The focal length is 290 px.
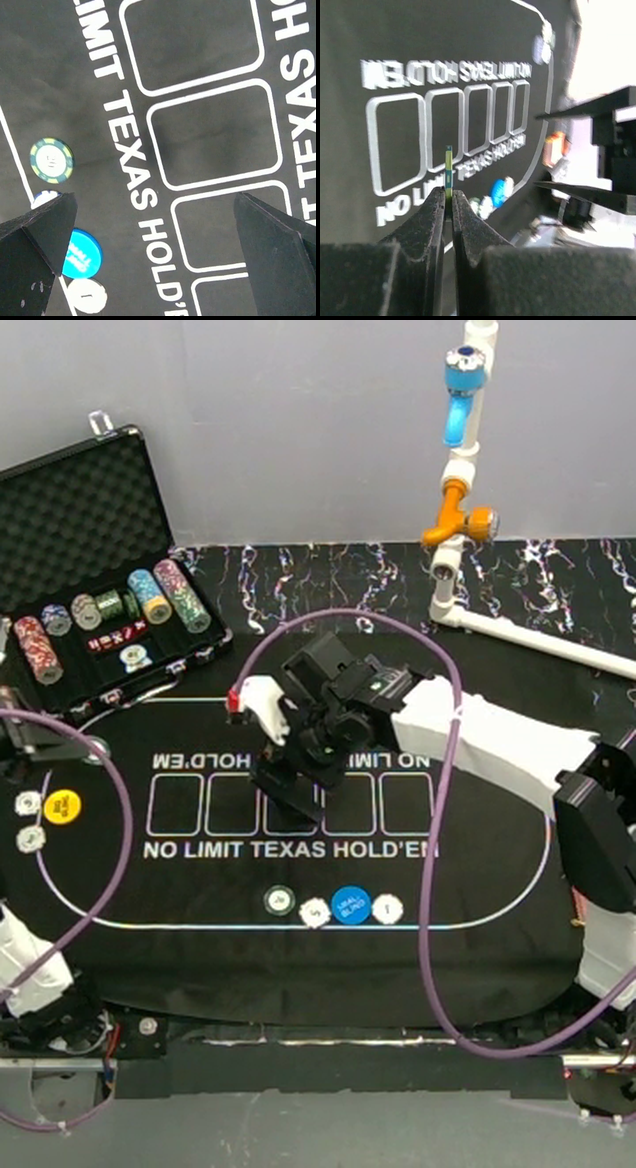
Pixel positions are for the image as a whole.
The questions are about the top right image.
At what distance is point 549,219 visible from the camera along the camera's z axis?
31.19 inches

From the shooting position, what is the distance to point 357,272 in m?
0.030

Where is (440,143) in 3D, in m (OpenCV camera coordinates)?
(-0.045, -0.017, 0.340)

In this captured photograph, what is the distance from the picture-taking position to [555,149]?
2.726 feet

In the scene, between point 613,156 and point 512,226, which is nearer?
point 613,156

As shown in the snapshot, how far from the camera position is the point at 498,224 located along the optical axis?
55.5 cm

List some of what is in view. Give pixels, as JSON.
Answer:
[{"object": "thin striped chip", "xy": [448, 172]}]

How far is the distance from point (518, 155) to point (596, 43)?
0.541 m

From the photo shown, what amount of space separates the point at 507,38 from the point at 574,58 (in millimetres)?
433

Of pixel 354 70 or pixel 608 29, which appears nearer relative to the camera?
pixel 354 70

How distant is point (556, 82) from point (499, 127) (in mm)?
316

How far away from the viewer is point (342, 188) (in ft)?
0.746

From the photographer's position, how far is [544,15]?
565 mm

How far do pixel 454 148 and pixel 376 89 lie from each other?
15.0 cm

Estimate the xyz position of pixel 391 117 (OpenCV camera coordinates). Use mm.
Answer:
(-82, -37, 262)

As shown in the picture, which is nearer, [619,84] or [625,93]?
[625,93]

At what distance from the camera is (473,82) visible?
38.0cm

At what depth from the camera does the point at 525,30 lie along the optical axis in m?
0.498
